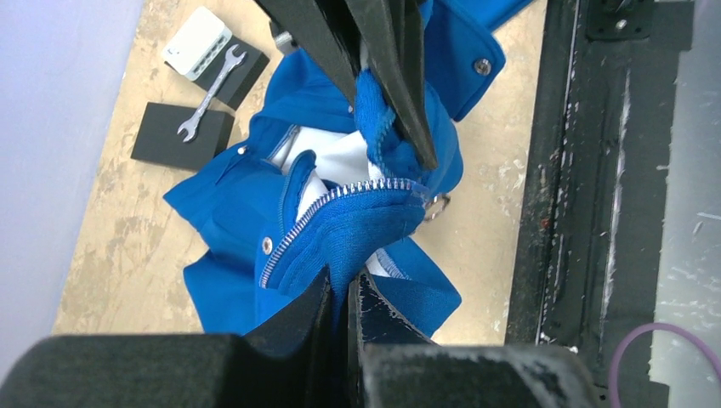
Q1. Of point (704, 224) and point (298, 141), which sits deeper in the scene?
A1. Point (298, 141)

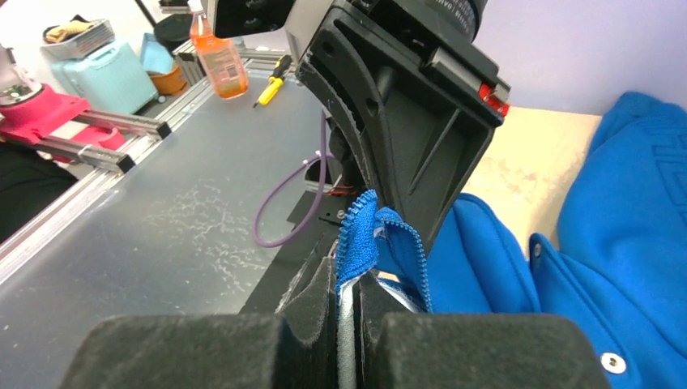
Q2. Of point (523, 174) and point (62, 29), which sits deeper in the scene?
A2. Point (62, 29)

